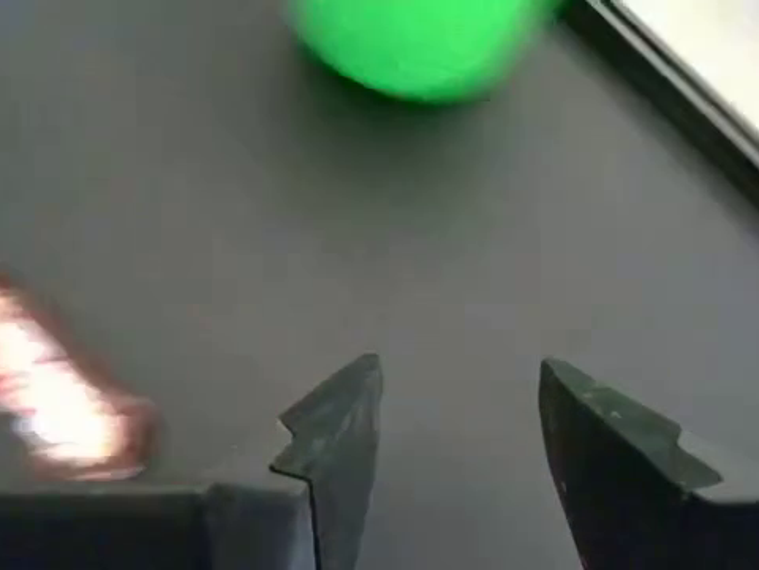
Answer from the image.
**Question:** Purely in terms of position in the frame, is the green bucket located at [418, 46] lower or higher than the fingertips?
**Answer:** higher

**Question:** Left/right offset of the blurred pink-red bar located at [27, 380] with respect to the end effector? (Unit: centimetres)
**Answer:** 14.6 cm to the left

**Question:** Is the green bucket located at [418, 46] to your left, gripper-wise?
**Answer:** yes

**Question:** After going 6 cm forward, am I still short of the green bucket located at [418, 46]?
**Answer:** yes

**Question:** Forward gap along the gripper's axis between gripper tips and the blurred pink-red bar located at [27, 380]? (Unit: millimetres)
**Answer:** 57 mm

